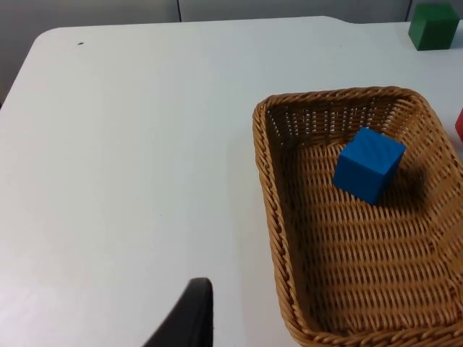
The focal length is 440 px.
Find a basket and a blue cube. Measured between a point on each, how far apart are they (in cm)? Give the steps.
Basket: at (369, 275), depth ≈ 42.6 cm
Blue cube: at (367, 166), depth ≈ 44.4 cm
Difference in the image plane ≈ 10.4 cm
Depth difference = 44.4 - 42.6 = 1.8 cm
Straight-line distance = √(difference in the image plane² + depth difference²) = √(10.4² + 1.8²) = 10.6 cm
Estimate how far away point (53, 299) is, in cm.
43.3
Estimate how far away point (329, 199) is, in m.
0.490
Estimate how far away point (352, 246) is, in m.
0.447
